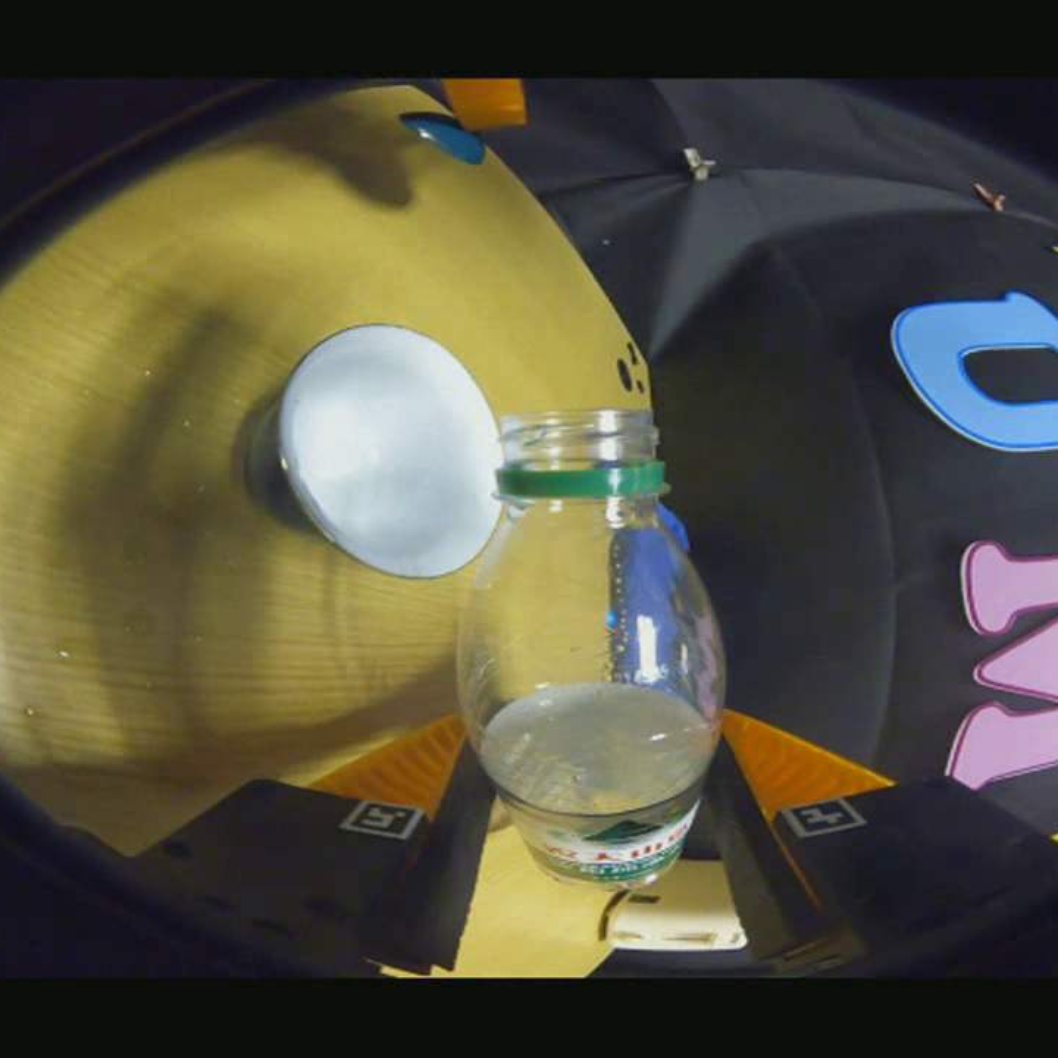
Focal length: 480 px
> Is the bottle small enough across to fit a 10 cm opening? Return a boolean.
true
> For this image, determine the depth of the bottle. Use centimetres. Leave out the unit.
9.1
